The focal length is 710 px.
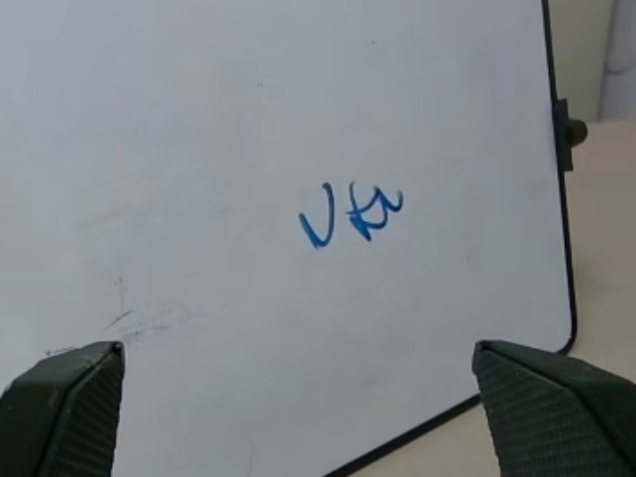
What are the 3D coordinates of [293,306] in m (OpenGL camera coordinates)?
(-0.009, -0.024, -0.245)

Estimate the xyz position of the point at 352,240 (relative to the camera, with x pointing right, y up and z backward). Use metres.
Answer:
(0.012, -0.001, -0.261)

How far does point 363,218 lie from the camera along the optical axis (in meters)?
0.265

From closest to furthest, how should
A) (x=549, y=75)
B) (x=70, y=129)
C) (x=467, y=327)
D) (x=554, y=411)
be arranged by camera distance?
1. (x=554, y=411)
2. (x=70, y=129)
3. (x=467, y=327)
4. (x=549, y=75)

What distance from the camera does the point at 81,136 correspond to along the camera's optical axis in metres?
0.198

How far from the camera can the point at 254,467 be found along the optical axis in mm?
235

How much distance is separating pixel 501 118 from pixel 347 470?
16.1 cm

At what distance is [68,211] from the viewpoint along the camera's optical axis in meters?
0.195

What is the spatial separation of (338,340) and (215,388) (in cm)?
5.3

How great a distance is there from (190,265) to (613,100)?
1.015m

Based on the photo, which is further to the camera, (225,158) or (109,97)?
(225,158)

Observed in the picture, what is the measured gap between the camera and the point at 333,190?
0.837 feet

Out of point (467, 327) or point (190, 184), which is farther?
point (467, 327)

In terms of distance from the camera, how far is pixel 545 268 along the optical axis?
33.7 cm

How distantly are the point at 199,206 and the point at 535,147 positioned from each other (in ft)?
0.569

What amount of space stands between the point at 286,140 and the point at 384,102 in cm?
4.8

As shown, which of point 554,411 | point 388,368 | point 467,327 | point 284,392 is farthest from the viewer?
point 467,327

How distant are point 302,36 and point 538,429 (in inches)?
7.34

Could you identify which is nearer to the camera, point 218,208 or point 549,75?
point 218,208

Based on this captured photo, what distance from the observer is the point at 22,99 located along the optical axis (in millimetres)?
188

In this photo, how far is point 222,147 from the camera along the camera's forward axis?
0.227m

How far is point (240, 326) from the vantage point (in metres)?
0.231

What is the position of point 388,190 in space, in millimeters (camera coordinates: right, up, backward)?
(26, 18, -272)
